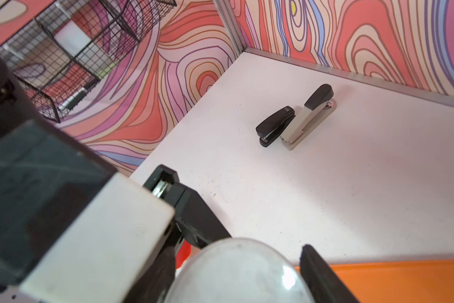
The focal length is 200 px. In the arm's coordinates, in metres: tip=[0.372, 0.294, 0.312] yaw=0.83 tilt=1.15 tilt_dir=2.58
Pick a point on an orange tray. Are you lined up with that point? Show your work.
Orange tray: pixel (440, 290)
Spot straight below the gripper: (241, 257)
Gap right in the image ≈ 0.166 m
Gap up in the image ≈ 0.000 m
Image right, in the arm's axes = (cos(yaw), sin(yaw)) = (cos(0.83), sin(0.83)) = (0.675, 0.738)
Image up, in the arm's axes = (-sin(yaw), cos(yaw)) = (-0.738, 0.675)
Move = gap right × image right + gap up × image up = 0.166 × (0.675, 0.738) + 0.000 × (-0.738, 0.675) = (0.112, 0.123) m
Target = tip + move = (0.372, 0.294) + (0.112, 0.123) = (0.484, 0.417) m
Length of the move = √(0.112² + 0.123²) = 0.166 m
Lined up (within 0.02 m)? 0.166 ≥ 0.02, so no
